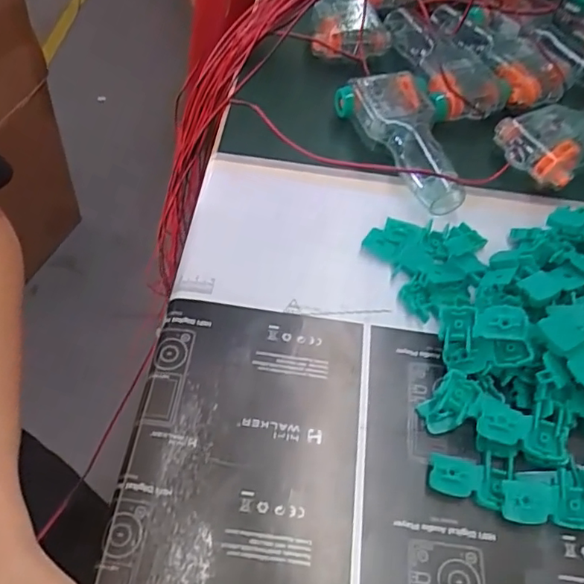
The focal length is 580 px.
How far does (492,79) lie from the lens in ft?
1.427

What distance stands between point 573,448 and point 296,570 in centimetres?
15.1

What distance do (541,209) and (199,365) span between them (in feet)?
0.835

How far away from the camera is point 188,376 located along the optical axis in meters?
0.298

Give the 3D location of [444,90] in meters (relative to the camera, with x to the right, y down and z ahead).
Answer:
(0.108, -0.142, 0.409)

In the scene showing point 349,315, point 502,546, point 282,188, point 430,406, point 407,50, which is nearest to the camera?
point 502,546

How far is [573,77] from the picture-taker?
45.1cm

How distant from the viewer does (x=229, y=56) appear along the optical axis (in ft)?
1.526

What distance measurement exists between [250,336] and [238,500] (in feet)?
0.282

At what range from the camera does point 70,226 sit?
1.134 metres

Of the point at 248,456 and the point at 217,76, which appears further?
the point at 217,76

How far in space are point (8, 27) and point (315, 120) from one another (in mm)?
630

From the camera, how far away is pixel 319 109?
0.492 meters

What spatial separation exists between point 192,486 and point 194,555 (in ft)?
0.099

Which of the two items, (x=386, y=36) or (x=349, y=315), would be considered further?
(x=386, y=36)

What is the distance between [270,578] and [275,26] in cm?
37.7

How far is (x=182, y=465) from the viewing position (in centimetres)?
27.4

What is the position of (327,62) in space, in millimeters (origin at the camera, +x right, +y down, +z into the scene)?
(27, -178, 449)

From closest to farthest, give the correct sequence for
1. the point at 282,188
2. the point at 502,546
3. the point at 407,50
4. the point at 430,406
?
the point at 502,546
the point at 430,406
the point at 282,188
the point at 407,50

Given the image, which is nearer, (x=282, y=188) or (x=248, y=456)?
(x=248, y=456)

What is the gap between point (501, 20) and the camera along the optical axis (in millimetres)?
459

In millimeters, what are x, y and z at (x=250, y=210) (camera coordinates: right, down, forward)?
(-28, -56, 397)

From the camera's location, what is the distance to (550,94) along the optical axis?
42.6 centimetres
